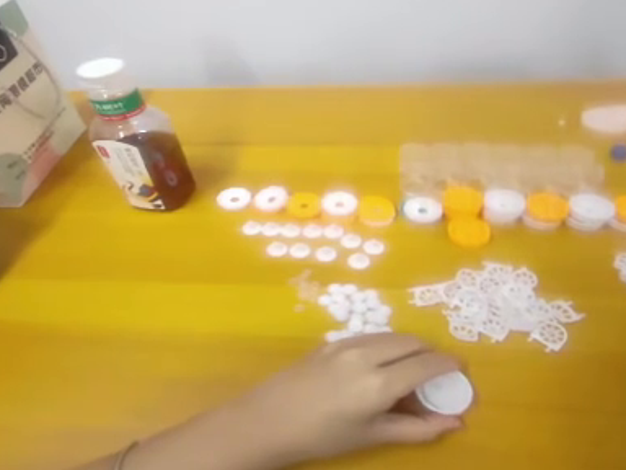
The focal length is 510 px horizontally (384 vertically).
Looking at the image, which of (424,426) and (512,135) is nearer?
(424,426)

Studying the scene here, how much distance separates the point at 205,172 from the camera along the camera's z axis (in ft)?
1.79

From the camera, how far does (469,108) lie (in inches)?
23.51

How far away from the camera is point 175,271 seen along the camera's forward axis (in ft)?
1.51

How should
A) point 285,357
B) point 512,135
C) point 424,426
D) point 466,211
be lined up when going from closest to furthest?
point 424,426 < point 285,357 < point 466,211 < point 512,135

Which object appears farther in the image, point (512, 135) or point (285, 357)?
point (512, 135)

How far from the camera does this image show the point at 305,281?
45.1 centimetres

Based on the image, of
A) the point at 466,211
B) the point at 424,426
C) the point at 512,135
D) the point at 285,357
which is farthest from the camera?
the point at 512,135

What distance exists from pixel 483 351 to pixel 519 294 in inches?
2.44

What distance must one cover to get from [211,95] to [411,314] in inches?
17.05

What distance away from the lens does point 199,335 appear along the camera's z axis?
1.385 ft

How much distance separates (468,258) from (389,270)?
67mm

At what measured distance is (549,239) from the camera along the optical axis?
46.1 centimetres

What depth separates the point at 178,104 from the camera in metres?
0.63

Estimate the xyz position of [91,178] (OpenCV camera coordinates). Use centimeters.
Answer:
(-24.5, -8.1, 55.5)

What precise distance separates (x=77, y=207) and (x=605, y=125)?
1.891 ft

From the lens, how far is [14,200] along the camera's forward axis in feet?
1.71

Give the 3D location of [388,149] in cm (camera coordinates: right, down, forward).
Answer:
(8.1, -12.0, 54.3)

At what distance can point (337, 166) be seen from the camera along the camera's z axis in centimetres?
53.1

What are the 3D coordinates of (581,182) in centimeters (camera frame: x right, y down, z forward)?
(25.1, -6.7, 49.7)

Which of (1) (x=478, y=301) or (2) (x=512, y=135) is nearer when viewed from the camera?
(1) (x=478, y=301)

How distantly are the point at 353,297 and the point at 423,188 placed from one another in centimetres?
16.0

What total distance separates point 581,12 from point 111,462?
4.647 feet
